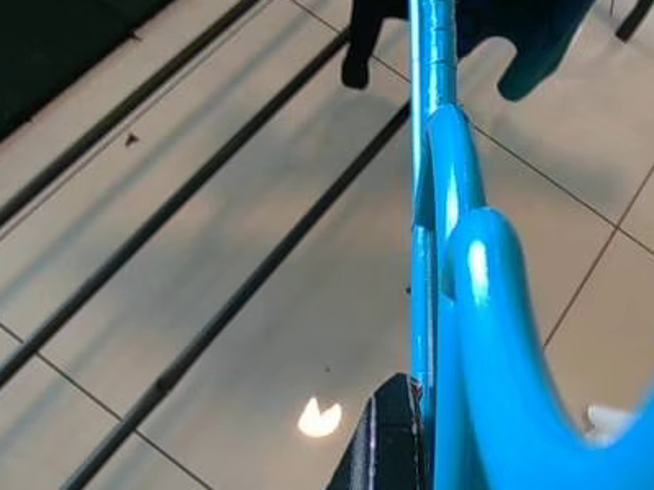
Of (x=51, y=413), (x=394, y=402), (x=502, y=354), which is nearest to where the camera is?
(x=502, y=354)

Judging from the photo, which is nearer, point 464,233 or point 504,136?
point 464,233

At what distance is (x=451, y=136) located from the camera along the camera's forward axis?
0.269 feet

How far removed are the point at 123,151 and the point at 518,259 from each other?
78.9 centimetres

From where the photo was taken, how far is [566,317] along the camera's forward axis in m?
0.770

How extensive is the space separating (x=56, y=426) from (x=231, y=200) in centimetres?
30.7

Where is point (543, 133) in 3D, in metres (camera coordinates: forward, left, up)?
(0.881, -0.290, 0.150)

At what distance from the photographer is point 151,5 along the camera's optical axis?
904 millimetres

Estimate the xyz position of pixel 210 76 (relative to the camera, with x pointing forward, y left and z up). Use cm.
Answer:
(85.6, 14.6, 20.9)

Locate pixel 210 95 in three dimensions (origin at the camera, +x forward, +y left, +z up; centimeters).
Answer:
(84.4, 14.4, 18.2)

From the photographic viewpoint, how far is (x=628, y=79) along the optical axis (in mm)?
931

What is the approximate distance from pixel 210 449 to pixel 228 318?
13.9cm

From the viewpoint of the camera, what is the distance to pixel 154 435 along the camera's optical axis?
666 millimetres

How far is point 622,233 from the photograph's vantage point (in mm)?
830

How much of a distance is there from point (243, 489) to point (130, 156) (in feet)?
1.317

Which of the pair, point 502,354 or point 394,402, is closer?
point 502,354

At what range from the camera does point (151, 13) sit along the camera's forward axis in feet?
2.963

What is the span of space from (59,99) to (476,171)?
2.775 ft

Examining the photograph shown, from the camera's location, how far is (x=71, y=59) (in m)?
0.854

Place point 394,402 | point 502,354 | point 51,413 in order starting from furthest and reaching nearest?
1. point 51,413
2. point 394,402
3. point 502,354

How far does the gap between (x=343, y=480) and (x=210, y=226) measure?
2.335 ft

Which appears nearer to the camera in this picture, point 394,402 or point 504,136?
point 394,402

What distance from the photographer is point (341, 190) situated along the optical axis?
79.9cm
